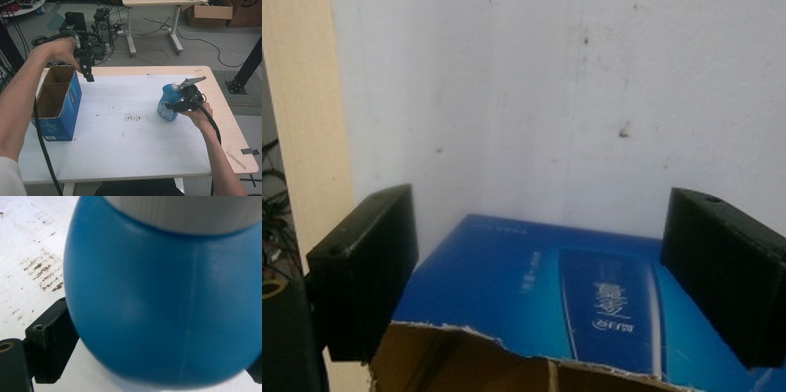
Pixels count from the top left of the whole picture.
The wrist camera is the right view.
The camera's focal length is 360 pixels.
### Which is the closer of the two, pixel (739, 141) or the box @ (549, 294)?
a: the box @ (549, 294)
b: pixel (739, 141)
a

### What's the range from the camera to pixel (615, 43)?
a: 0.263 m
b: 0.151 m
a

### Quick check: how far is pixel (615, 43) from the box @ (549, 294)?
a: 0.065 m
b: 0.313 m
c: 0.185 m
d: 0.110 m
c

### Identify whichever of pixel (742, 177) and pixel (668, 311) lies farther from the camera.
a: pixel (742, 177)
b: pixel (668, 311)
a

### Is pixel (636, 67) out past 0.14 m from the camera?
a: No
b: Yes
b

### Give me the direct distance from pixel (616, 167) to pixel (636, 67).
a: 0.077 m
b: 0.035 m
a

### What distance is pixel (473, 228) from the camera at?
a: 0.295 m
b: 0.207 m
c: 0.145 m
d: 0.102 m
a

